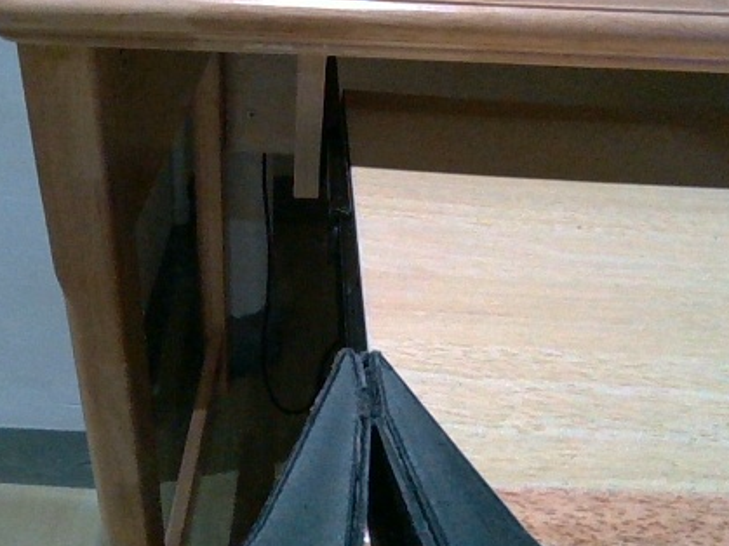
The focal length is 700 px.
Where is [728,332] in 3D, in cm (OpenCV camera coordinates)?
(12.5, 2.0, 25.5)

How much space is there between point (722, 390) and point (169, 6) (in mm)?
245

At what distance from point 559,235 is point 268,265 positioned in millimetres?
727

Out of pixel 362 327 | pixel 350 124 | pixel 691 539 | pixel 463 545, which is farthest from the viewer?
pixel 350 124

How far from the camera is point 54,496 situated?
2.837 feet

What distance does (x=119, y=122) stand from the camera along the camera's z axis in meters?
0.345

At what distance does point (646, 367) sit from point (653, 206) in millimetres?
120

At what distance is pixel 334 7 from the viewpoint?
0.930 feet

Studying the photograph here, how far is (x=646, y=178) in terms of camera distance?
0.352 m

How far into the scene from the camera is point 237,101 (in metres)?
0.782

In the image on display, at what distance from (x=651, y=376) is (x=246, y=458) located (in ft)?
2.675

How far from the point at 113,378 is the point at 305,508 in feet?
1.249

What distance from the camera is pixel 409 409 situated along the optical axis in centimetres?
8.7

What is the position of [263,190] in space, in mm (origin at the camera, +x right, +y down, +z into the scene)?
(-136, -111, 917)

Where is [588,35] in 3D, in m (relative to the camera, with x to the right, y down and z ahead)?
(0.094, -0.100, 0.296)

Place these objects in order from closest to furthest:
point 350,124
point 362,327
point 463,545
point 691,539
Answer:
point 463,545 < point 691,539 < point 362,327 < point 350,124

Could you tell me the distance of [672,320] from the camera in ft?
0.845

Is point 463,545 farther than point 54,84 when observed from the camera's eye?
No

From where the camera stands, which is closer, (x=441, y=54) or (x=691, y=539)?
(x=691, y=539)

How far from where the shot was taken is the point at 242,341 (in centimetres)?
106.1

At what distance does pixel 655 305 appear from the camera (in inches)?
10.43

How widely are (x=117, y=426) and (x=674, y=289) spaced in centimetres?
33.8

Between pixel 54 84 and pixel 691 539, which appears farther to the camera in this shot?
pixel 54 84
